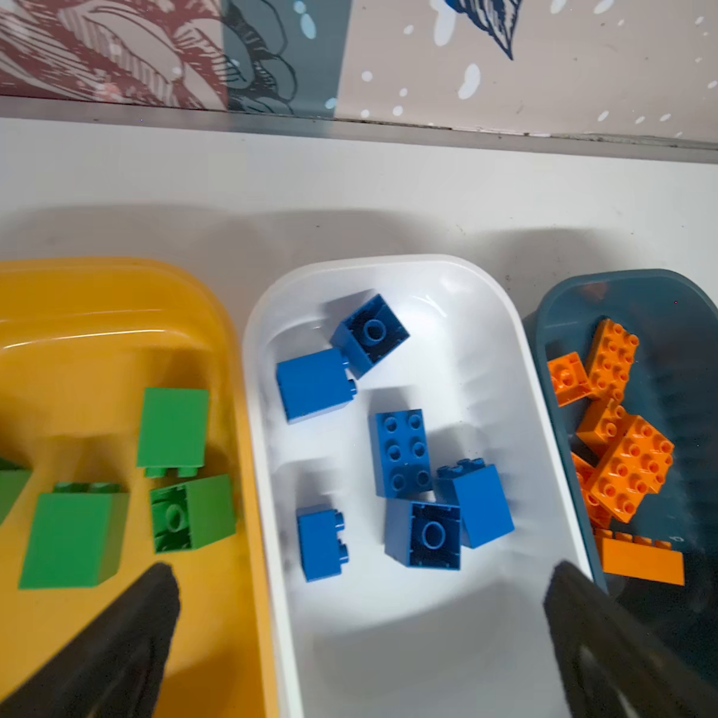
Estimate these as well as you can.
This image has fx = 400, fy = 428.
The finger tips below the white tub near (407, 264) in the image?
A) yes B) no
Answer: A) yes
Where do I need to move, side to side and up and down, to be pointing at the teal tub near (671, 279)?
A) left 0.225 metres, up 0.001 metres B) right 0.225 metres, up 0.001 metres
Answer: B) right 0.225 metres, up 0.001 metres
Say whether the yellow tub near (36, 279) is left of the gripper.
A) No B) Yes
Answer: B) Yes
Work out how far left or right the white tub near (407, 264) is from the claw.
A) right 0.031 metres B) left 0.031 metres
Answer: A) right 0.031 metres
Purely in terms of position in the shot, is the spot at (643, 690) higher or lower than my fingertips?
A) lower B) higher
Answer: A) lower
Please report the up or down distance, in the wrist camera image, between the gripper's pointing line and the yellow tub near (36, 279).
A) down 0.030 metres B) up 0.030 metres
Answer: B) up 0.030 metres
